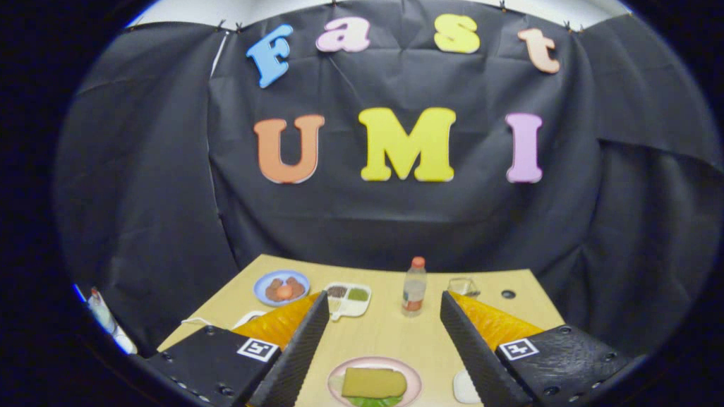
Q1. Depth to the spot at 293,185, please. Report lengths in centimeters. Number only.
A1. 90.5

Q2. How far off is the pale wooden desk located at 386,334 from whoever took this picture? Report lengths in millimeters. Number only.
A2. 517

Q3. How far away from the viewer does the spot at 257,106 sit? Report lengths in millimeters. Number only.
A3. 820

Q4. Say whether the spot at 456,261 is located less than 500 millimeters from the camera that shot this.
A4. No.

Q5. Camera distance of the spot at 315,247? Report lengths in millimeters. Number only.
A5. 983

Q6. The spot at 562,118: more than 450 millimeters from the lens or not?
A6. Yes.

